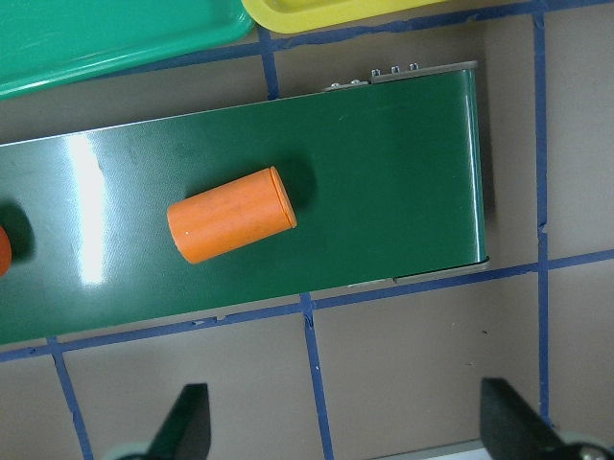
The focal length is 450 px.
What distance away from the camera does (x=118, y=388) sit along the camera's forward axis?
0.441m

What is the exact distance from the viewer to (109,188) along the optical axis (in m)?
0.326

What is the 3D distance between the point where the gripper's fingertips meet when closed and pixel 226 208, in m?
0.180

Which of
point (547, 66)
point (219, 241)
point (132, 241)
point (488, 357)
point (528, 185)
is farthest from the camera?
point (488, 357)

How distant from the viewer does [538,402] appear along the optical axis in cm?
48.3

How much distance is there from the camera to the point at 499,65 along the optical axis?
0.388 m

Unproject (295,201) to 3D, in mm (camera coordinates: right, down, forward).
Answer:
(-10, -22, 338)

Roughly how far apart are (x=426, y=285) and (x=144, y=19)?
0.342 m

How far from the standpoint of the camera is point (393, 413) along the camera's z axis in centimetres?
47.2

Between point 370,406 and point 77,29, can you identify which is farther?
point 370,406

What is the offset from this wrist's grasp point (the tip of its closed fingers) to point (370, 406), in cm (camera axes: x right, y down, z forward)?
(5.3, 12.8, 30.8)

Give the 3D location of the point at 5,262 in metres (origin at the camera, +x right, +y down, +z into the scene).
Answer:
(-0.223, 0.024, 0.326)

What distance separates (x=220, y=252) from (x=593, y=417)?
1.507 feet

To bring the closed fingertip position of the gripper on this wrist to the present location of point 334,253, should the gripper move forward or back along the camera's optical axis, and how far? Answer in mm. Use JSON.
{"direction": "forward", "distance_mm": 188}

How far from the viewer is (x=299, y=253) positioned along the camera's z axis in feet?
1.140

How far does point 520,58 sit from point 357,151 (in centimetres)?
18.4

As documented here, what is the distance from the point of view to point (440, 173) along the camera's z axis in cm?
33.7

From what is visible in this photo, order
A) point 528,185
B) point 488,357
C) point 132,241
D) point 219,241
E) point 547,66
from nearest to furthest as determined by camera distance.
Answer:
point 219,241 < point 132,241 < point 547,66 < point 528,185 < point 488,357

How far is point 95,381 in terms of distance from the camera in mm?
437

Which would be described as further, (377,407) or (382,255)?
(377,407)

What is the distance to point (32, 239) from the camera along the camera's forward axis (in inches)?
13.05

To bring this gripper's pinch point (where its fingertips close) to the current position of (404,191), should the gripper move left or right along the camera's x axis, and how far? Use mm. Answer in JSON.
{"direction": "right", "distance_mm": 61}

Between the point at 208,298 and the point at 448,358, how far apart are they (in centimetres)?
26.0

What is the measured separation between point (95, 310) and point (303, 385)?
216mm

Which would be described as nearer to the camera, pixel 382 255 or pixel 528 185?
pixel 382 255

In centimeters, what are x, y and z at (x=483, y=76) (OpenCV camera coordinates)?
(15.2, -13.5, 39.0)

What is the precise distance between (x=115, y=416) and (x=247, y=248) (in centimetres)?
25.0
